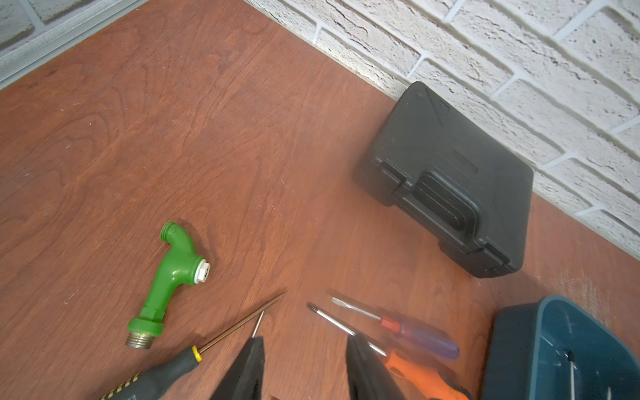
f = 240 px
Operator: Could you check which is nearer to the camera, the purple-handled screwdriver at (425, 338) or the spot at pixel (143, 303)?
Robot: The spot at pixel (143, 303).
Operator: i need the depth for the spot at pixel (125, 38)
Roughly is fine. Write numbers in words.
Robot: Thirty-two centimetres.
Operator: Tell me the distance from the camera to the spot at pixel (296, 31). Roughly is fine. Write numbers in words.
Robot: Forty-seven centimetres.
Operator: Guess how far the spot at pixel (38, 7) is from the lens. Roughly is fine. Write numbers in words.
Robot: Thirty centimetres.
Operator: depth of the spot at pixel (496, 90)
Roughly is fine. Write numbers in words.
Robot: Forty-two centimetres.
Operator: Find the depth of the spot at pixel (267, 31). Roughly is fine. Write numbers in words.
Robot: Forty-two centimetres.
